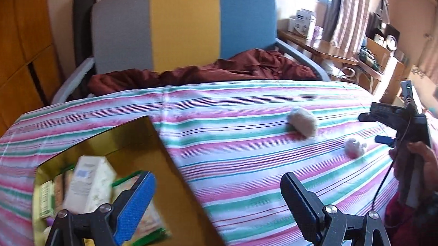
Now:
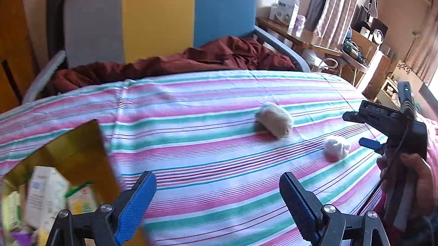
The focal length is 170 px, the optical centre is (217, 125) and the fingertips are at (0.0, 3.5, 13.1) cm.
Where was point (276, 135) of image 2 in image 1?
[305, 134]
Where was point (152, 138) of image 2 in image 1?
[199, 135]
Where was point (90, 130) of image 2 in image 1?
[141, 125]
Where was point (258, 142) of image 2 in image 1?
[290, 140]
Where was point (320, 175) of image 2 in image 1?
[343, 168]
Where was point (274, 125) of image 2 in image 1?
[303, 125]
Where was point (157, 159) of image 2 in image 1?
[206, 152]
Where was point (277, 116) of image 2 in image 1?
[305, 118]
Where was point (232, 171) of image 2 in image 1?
[270, 163]
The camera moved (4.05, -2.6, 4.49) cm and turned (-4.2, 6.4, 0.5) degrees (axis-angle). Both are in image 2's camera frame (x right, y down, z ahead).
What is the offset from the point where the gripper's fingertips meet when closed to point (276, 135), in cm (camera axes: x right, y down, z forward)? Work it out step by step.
In image 1: (305, 134)
Lens distortion: large, but it mostly cancels out here
Without the rotation = (305, 134) rotated by (4.2, -6.4, -0.5) degrees = (282, 121)
Disparity in y = 121 − 135 = -14 px
Pixels from centre = 121 − 125 = -4 px
Depth = (focal length × move down − pixels from centre × move ahead) / disparity = (170 × (-2.6) − (-4) × 4.49) / (-14) = (-442 − (-17.96)) / (-14) = -424.04 / (-14) = 30.3 cm
Right of the camera ≈ 11.1 cm
Down from the camera ≈ 1.9 cm
Offset = (right, down, depth) − fingertips = (11.1, 1.9, 30.3) − (0.0, 3.5, 13.1) = (11.1, -1.6, 17.2) cm
If I closed now, would that point be between the fingertips? no
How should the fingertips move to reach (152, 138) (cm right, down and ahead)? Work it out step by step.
In image 1: (199, 135)
Lens distortion: too large to triangulate
Depth by eye ≈ 27.4 cm
Right of the camera ≈ -11.0 cm
Down from the camera ≈ 2.3 cm
Offset = (right, down, depth) − fingertips = (-11.0, 2.3, 27.4) − (0.0, 3.5, 13.1) = (-11.0, -1.2, 14.3) cm
If I closed now, would that point be between the fingertips? no
